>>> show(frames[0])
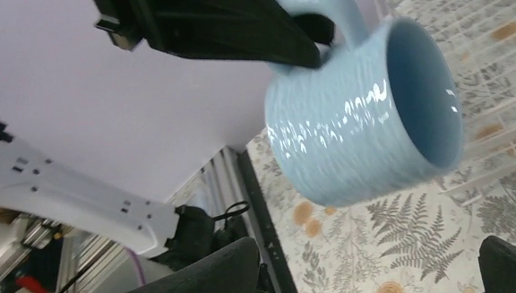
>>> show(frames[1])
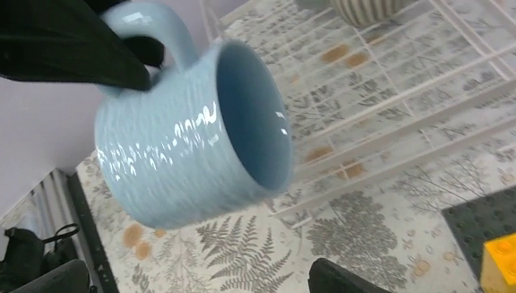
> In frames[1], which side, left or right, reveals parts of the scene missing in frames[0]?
right
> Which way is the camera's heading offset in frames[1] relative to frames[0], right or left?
right
